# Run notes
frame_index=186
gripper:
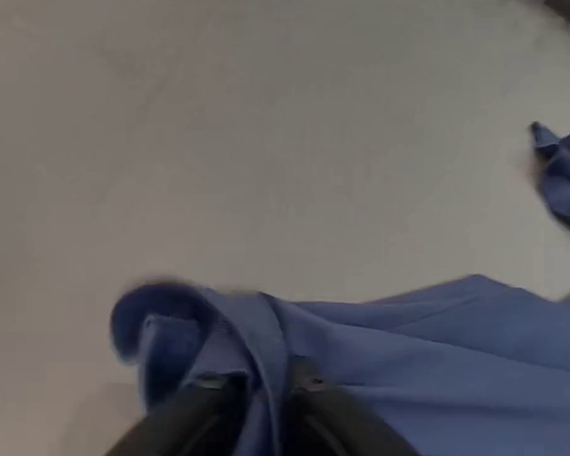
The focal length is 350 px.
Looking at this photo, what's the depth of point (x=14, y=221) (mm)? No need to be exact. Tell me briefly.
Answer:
It's roughly 129mm from the lens.
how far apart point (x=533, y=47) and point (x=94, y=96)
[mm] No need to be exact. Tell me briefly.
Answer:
Around 563mm, point to point.
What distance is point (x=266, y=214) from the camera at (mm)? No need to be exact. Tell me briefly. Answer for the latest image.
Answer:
Roughly 157mm from the viewpoint.
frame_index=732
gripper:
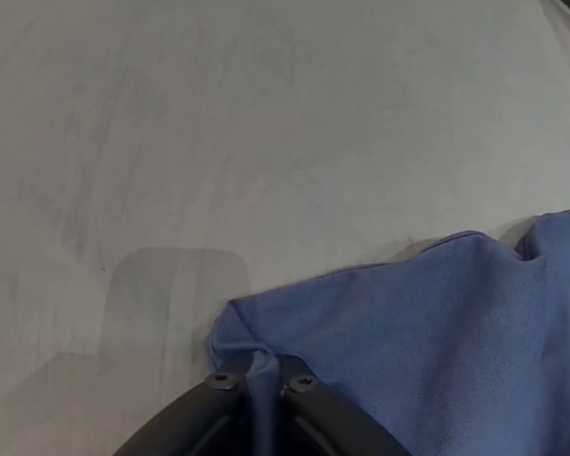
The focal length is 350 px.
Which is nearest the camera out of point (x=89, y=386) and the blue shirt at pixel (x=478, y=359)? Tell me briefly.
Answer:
Point (x=89, y=386), I think.
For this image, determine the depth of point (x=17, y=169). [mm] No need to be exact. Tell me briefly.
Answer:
Looks like 118mm.
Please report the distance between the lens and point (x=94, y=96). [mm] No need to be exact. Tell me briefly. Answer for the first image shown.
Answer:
182mm or so.
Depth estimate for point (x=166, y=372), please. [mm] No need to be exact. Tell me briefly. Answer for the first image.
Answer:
It's 109mm away.
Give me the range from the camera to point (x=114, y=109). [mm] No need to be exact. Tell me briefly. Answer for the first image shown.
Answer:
Close to 178mm.
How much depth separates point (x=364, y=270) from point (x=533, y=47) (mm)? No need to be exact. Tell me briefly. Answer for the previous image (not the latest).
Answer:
Point (x=533, y=47) is farther by 246mm.
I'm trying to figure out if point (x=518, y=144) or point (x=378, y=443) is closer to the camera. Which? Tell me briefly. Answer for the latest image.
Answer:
Point (x=378, y=443) is nearer.
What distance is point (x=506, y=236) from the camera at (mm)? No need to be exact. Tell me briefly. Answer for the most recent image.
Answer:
Estimated at 160mm.
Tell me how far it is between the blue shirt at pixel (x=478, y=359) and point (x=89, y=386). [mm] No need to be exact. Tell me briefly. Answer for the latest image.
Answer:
roughly 135mm
